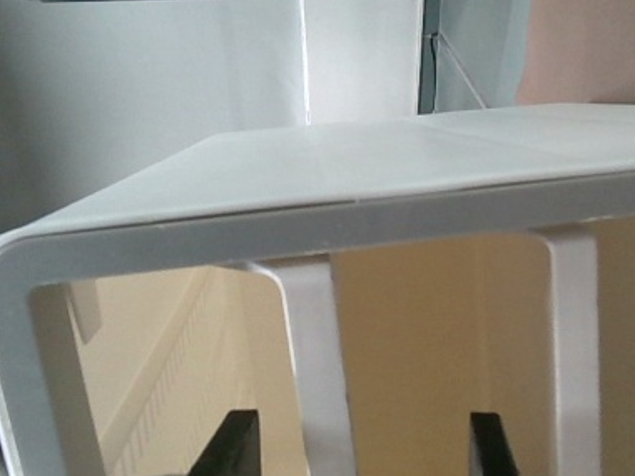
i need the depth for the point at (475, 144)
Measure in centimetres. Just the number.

23

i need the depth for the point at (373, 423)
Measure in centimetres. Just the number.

22

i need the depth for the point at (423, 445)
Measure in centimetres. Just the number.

22

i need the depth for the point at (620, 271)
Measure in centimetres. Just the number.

19

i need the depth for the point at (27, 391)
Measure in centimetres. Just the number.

15

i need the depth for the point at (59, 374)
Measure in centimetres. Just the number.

15

